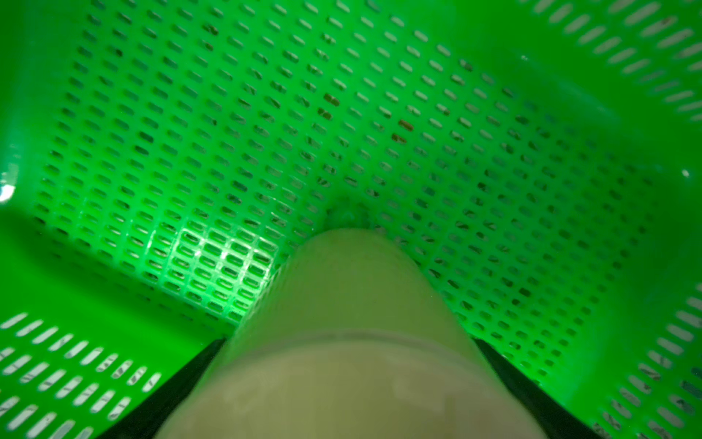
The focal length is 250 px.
Before approaching the green basket at pixel (503, 124), how far must I move horizontally and vertically to be lined up? A rough figure will do. Right 7cm, up 7cm
Forward distance along the gripper's pointing direction, fingertips to the green basket at pixel (503, 124)? A rough figure will do. 6cm
